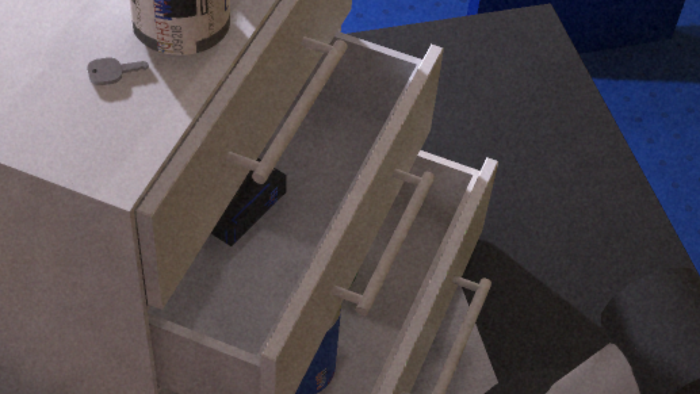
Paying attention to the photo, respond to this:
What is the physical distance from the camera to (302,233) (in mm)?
1091

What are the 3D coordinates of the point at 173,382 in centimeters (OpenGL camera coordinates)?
(-14.2, -14.9, -97.3)

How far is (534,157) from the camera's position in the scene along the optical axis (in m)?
1.339

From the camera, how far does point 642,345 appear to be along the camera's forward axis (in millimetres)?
845

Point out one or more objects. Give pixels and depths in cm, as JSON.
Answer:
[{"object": "key", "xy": [111, 71], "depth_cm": 87.0}]

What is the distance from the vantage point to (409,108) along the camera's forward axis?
3.428 ft

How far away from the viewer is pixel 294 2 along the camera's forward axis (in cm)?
94.4

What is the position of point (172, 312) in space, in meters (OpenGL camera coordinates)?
(-0.151, -0.098, -1.030)

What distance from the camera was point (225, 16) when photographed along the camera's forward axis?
0.883 meters

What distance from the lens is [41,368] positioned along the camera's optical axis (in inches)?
40.58

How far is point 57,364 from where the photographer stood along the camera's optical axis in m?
1.012
